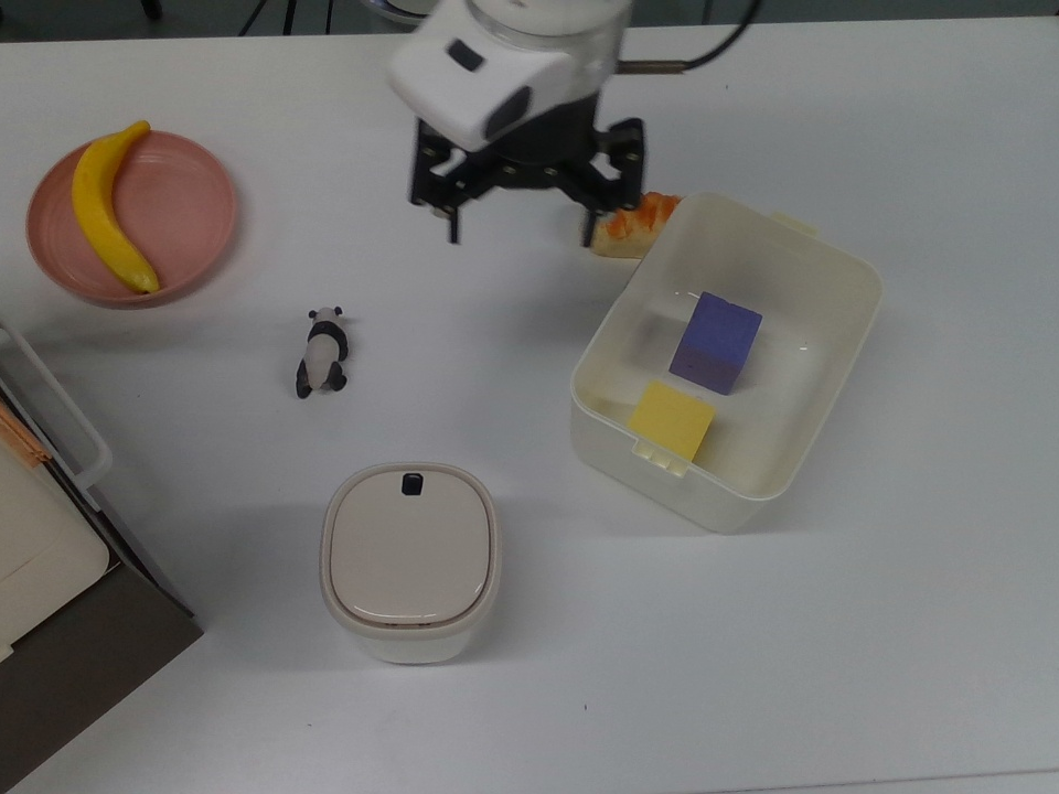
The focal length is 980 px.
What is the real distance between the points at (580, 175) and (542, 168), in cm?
4.0
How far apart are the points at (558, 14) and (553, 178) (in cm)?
14.5
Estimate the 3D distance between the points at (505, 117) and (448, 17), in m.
0.06
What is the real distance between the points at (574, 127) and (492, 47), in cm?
8.2
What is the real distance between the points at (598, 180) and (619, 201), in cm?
2.0
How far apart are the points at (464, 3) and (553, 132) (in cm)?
8.7
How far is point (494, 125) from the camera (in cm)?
49.5
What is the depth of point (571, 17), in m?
0.47
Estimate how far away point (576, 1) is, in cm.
46.6
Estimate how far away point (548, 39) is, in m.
0.48
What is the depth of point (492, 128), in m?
0.50
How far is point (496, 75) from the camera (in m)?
0.48
